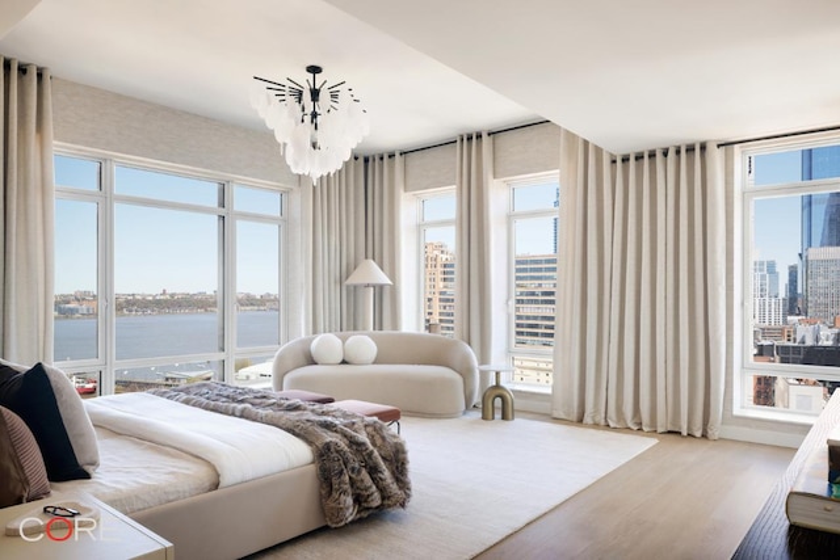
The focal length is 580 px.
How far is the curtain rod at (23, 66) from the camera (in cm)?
428.1
